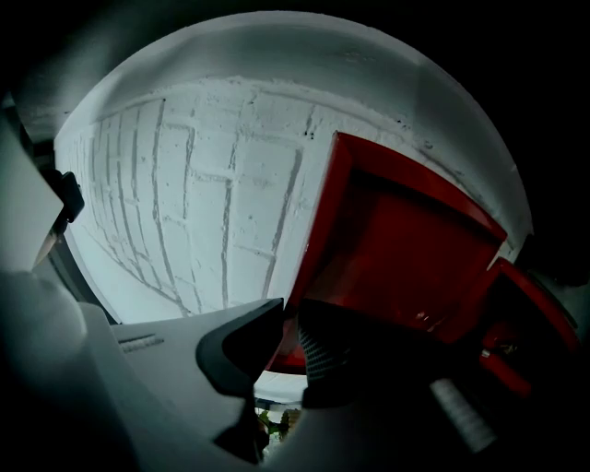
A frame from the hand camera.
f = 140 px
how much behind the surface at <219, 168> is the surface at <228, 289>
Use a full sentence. Seen from the camera, the surface at <228, 289> lies further off than the surface at <219, 168> by about 7.8cm.
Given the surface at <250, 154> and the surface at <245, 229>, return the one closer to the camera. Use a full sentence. Measured from the camera, the closer of the surface at <250, 154> and the surface at <245, 229> is the surface at <250, 154>.
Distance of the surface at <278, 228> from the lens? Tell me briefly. The camera is separated from the surface at <278, 228> by 14.8cm.
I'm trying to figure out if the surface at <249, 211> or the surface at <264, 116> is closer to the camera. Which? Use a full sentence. Looking at the surface at <249, 211> and the surface at <264, 116>, the camera sits closer to the surface at <264, 116>.
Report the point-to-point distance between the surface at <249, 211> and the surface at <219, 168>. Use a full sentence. The vector from the surface at <249, 211> to the surface at <219, 168> has a length of 5.7cm.
